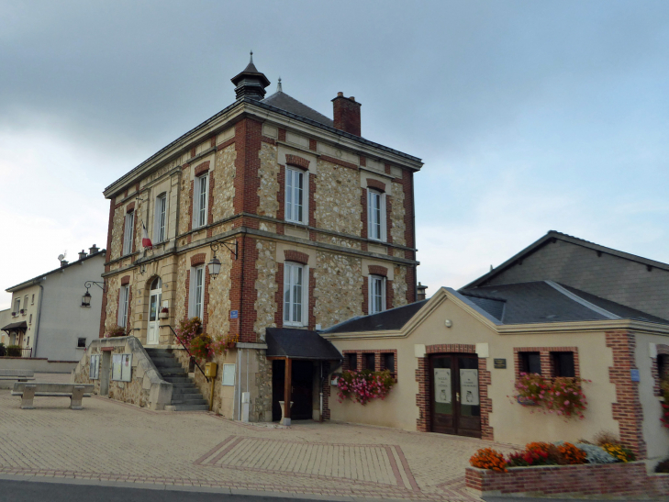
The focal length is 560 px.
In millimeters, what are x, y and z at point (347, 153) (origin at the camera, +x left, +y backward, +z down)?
(-442, -19344, -3355)

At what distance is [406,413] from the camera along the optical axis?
14.3 metres

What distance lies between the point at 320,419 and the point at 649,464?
8.74 m

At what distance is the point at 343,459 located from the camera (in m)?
10.3

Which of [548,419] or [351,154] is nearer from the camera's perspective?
[548,419]

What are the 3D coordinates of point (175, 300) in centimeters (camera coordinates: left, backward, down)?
(526, -1857, 164)

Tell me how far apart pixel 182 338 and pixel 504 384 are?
9701 millimetres

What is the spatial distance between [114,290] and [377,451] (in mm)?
15326

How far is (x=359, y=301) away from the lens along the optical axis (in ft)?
61.0

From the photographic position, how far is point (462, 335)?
13276mm

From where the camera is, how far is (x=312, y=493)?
7816mm

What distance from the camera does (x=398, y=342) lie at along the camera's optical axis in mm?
14877

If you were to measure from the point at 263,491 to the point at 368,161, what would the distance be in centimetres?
1416

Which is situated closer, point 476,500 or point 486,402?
point 476,500

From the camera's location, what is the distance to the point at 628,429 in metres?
10.4

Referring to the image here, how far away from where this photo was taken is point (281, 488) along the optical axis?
7902 millimetres

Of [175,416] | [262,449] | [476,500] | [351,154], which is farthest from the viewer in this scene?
[351,154]

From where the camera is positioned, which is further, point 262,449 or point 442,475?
point 262,449

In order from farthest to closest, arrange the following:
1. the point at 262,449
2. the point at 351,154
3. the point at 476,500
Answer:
the point at 351,154 > the point at 262,449 > the point at 476,500

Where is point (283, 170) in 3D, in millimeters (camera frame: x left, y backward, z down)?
(1589, -17342, -2497)

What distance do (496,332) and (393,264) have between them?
25.3 feet

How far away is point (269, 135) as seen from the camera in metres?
17.2

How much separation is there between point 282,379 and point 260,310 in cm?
209
